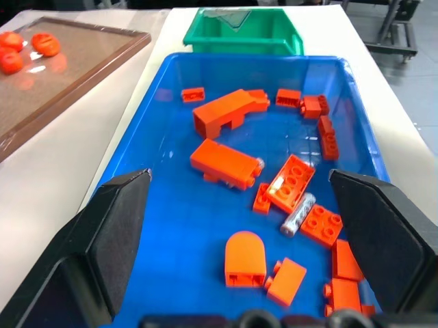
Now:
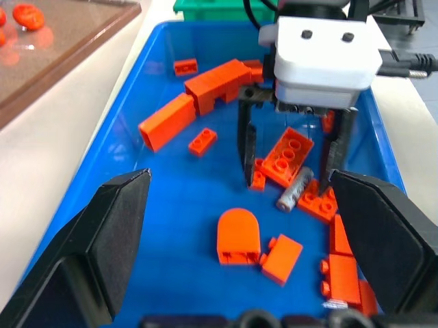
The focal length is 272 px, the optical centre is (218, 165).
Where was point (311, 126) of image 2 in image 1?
[312, 153]
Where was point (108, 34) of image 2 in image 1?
[119, 62]
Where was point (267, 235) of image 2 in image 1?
[272, 259]
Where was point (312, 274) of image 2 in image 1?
[316, 298]
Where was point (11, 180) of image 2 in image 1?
[24, 200]
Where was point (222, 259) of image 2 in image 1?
[228, 281]
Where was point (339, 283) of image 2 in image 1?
[341, 306]
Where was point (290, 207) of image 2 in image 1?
[293, 231]
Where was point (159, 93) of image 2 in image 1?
[168, 120]
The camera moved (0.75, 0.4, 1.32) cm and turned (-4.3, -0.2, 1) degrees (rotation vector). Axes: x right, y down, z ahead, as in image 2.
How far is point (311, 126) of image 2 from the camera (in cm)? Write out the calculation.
Match in image 1: (312, 153)
Lens distortion: small
Without the rotation = (312, 153) rotated by (4.3, 0.2, -1) degrees = (313, 131)
Parallax in y = 131 - 126 = 5 px, too small to triangulate
Depth by eye ≈ 28.0 cm
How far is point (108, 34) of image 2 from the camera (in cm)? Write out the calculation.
Match in image 1: (119, 62)
Lens distortion: small
Without the rotation = (119, 62) rotated by (4.3, 0.2, -1) degrees = (115, 40)
Parallax in x = 115 - 108 = 7 px, too small to triangulate
Depth by eye ≈ 43.8 cm
